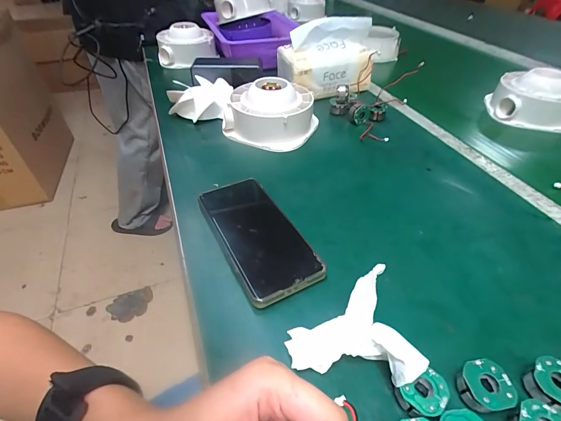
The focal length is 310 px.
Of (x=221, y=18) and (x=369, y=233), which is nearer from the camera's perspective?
(x=369, y=233)

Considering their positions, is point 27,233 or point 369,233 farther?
point 27,233

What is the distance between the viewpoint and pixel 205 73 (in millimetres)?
574

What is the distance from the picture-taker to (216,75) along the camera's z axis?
576mm

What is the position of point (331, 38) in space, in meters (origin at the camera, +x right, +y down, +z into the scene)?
(0.086, -0.287, 0.516)

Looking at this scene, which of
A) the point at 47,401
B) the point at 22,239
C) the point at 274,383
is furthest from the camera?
the point at 22,239

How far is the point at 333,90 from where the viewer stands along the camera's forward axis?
1.835 feet

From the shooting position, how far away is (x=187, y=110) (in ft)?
1.619

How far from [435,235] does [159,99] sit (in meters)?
0.522

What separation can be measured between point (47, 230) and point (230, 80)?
4.624 ft

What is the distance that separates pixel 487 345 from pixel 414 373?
0.094 m

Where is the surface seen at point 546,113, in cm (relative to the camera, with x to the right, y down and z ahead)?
(42.9, -15.7, 49.7)

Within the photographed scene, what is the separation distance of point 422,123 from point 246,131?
28.8cm

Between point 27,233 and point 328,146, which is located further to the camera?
point 27,233

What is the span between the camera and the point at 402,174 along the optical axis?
16.22 inches

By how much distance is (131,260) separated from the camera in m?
1.313

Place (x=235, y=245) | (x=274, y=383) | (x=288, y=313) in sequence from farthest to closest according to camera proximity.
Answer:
(x=235, y=245) → (x=288, y=313) → (x=274, y=383)

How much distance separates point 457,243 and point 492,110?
351 mm

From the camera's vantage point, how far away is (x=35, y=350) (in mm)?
221

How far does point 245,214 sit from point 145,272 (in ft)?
3.541

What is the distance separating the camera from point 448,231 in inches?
13.53

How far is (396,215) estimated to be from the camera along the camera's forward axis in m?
0.360

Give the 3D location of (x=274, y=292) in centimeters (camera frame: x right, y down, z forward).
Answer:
(-0.5, 7.1, 26.6)
